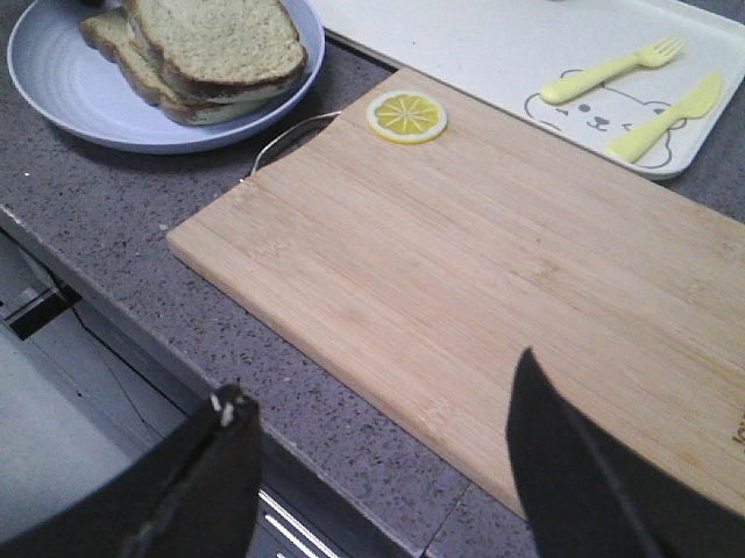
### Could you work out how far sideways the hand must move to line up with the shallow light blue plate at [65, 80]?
239 mm left

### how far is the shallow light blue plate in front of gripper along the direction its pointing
367 mm

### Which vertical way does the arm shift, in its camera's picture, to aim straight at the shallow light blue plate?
Up

